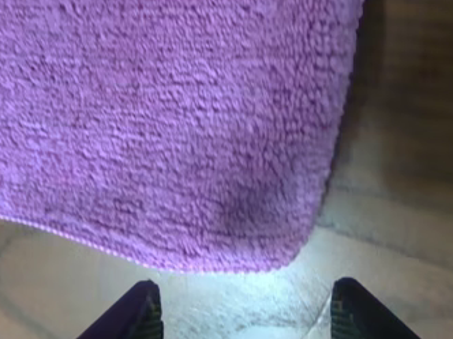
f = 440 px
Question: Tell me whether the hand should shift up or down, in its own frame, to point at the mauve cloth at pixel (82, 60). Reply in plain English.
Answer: For pointing at the mauve cloth at pixel (82, 60), the required vertical shift in the gripper frame is up.

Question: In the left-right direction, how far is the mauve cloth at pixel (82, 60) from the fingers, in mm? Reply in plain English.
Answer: The off-center distance of the mauve cloth at pixel (82, 60) from the gripper centerline is 42 millimeters left.

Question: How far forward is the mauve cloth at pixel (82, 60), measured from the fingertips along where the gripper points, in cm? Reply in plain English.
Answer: In the gripper's forward direction, the gap from the tips to the mauve cloth at pixel (82, 60) measures 4.4 centimeters.

